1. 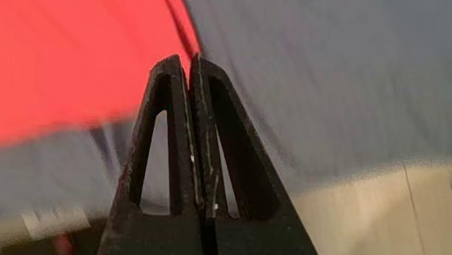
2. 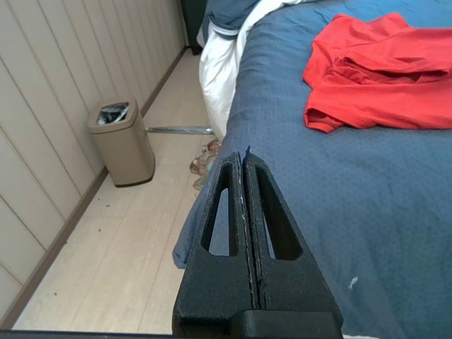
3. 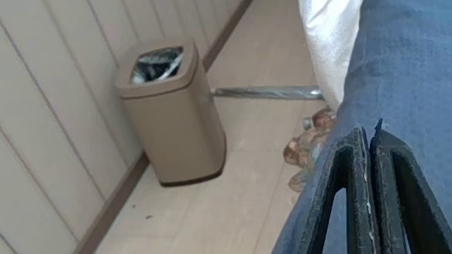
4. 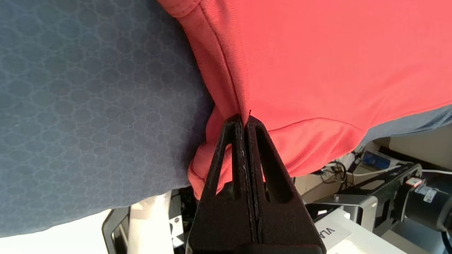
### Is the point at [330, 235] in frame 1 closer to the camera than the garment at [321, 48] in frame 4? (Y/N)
N

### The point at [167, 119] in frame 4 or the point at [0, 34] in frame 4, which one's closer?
the point at [0, 34] in frame 4

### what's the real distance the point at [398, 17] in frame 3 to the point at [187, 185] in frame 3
819 mm

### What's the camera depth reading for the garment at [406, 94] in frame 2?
404 mm

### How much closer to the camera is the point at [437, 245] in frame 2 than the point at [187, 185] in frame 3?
896 mm

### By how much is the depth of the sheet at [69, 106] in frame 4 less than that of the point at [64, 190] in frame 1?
218 mm

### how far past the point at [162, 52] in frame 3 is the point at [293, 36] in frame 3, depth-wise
444 mm

